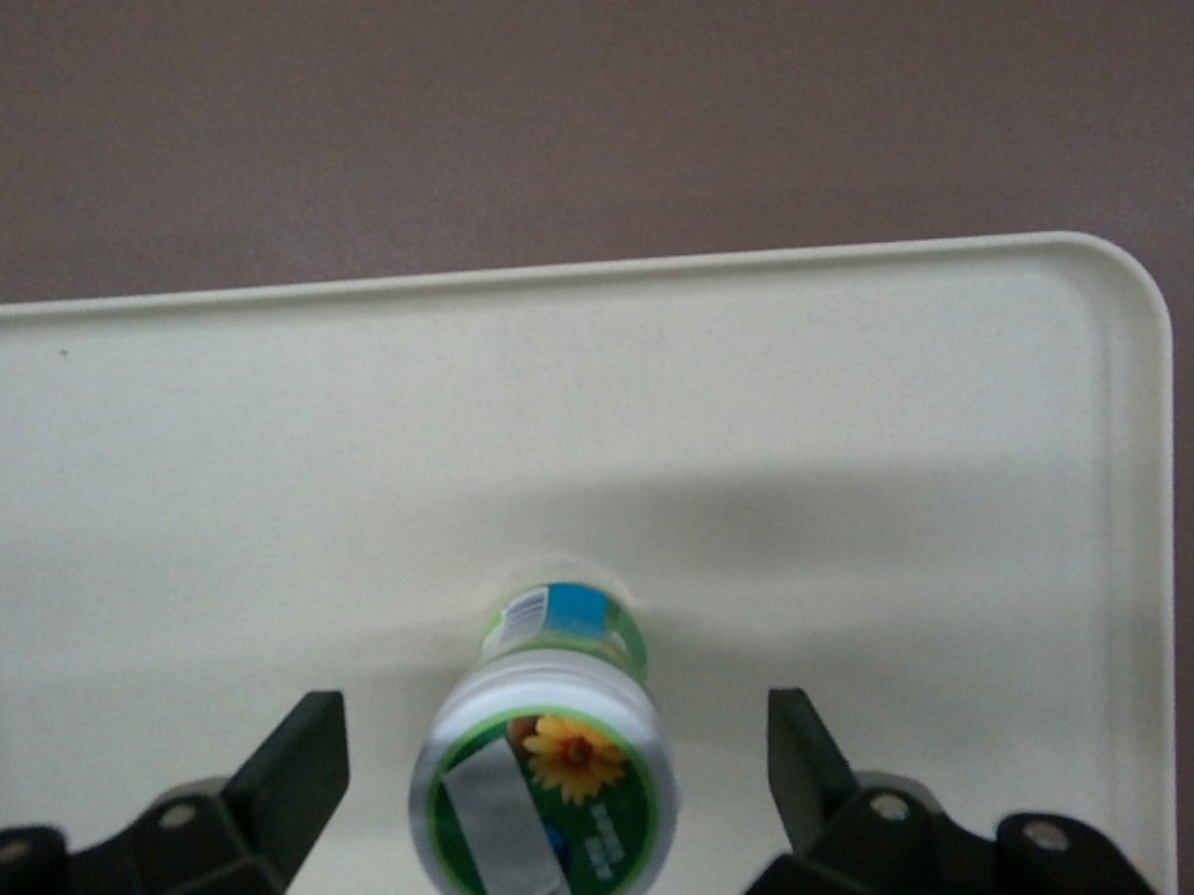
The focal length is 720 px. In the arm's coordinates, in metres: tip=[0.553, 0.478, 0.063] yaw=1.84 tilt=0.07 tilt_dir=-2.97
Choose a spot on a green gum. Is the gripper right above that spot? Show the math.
Green gum: at (547, 772)
Going straight down, the gripper lands at: (560, 695)
Error right in the image: about -0.002 m
Error up in the image: about -0.010 m
Image right, in the arm's axes = (cos(yaw), sin(yaw)) = (cos(1.84), sin(1.84)) = (-0.266, 0.964)
Image up, in the arm's axes = (-sin(yaw), cos(yaw)) = (-0.964, -0.266)
Move = error right * image right + error up * image up = -0.002 * (-0.266, 0.964) + (-0.010) * (-0.964, -0.266) = (0.010, 0.001) m
Target = tip + move = (0.553, 0.478) + (0.010, 0.001) = (0.563, 0.479) m
Distance to move = sqrt(0.010^2 + 0.001^2) = 0.010 m
Lined up (within 0.02 m)? 0.010 < 0.02, so yes
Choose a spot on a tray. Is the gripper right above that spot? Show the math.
Tray: at (1047, 560)
Going straight down, the gripper lands at: (560, 695)
Error right in the image: about 0.150 m
Error up in the image: about 0.009 m
Image right, in the arm's axes = (cos(yaw), sin(yaw)) = (cos(1.84), sin(1.84)) = (-0.266, 0.964)
Image up, in the arm's axes = (-sin(yaw), cos(yaw)) = (-0.964, -0.266)
Move = error right * image right + error up * image up = 0.150 * (-0.266, 0.964) + 0.009 * (-0.964, -0.266) = (-0.049, 0.142) m
Target = tip + move = (0.553, 0.478) + (-0.049, 0.142) = (0.504, 0.620) m
Distance to move = sqrt((-0.049)^2 + 0.142^2) = 0.150 m
Lined up (within 0.02 m)? 0.150 >= 0.02, so no
